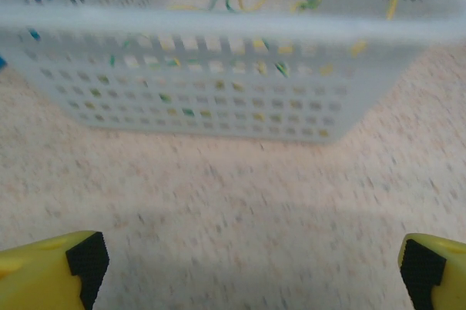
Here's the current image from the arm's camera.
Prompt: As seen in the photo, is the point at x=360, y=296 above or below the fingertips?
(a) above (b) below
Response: (b) below

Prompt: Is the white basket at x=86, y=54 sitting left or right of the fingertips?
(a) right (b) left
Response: (b) left

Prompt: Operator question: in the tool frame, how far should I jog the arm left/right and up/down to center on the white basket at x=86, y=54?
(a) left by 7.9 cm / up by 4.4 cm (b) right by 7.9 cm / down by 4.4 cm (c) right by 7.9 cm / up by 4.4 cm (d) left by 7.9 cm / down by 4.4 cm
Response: (a) left by 7.9 cm / up by 4.4 cm

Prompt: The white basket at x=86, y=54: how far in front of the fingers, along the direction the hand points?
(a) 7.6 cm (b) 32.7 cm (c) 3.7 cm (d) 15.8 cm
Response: (a) 7.6 cm

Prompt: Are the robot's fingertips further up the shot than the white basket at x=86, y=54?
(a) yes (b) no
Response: (b) no

